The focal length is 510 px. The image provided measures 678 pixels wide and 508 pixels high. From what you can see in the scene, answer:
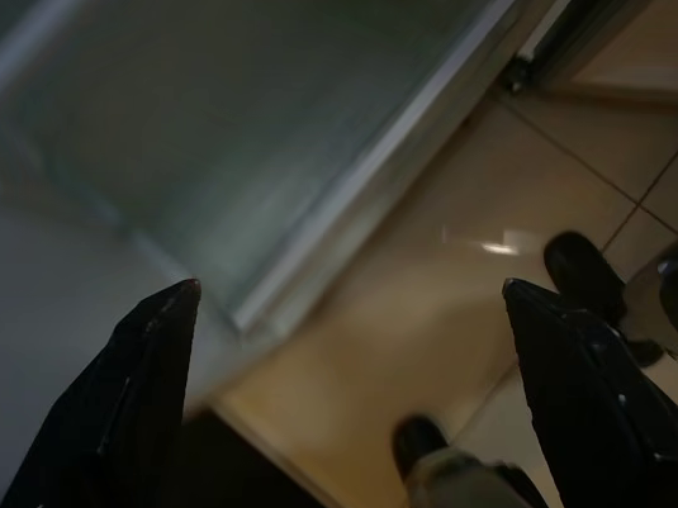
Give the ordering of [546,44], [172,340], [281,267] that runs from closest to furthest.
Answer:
[172,340], [281,267], [546,44]

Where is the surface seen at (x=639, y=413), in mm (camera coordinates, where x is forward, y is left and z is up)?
(70, -41, -22)

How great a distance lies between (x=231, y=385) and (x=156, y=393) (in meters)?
0.617

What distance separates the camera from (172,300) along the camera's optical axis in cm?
9.4

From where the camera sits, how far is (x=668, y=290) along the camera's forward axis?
0.387 meters

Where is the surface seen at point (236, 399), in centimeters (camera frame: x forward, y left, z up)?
(66.6, 13.5, -19.2)

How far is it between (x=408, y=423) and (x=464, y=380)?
0.299 ft

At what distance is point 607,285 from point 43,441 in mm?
694

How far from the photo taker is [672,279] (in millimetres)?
378

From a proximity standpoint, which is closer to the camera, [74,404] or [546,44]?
[74,404]

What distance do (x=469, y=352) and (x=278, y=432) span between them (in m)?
0.271

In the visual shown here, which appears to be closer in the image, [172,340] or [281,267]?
[172,340]

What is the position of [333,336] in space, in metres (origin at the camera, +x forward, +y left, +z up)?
(0.671, 0.007, -0.108)

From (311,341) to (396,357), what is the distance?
113 millimetres

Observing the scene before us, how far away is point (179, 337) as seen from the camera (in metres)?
0.095

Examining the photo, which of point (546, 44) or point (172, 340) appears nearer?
point (172, 340)

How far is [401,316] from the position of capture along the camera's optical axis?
2.205 feet

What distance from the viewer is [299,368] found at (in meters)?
0.669

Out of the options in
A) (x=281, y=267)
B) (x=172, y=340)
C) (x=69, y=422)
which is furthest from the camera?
(x=281, y=267)

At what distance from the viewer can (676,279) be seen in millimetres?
373

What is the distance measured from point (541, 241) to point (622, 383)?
2.126 ft

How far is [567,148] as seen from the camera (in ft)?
2.258

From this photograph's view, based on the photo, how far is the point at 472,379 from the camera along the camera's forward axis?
2.184ft
